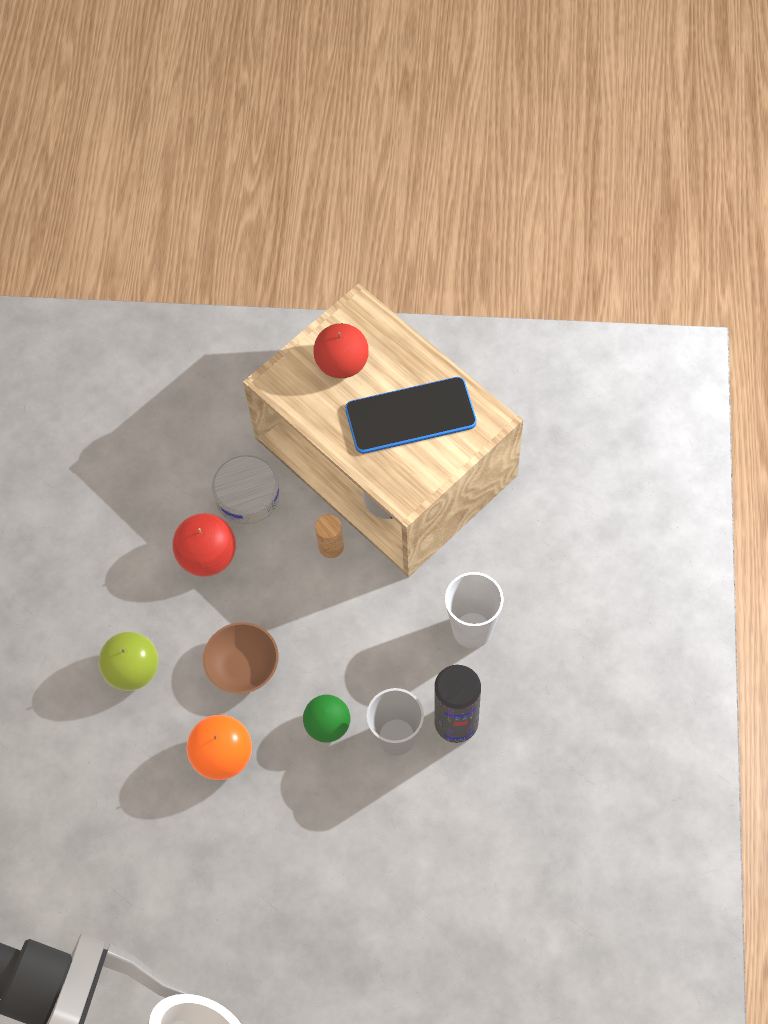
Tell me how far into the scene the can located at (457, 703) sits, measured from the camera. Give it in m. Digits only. 1.81
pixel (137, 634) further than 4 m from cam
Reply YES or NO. NO
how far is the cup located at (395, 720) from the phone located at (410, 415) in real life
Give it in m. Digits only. 0.37
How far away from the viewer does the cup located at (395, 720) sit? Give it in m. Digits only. 1.94
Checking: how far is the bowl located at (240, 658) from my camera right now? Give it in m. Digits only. 1.98
